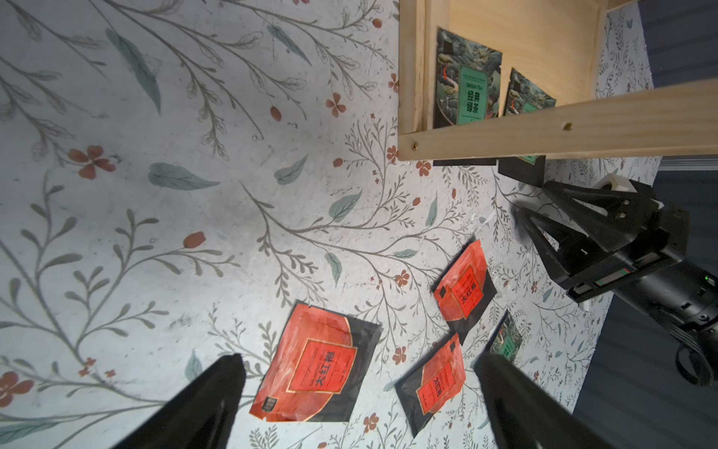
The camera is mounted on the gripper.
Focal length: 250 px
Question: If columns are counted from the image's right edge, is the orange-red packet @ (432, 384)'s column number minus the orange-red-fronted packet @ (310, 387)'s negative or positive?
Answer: Negative

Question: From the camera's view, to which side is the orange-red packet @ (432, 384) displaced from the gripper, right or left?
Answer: Right

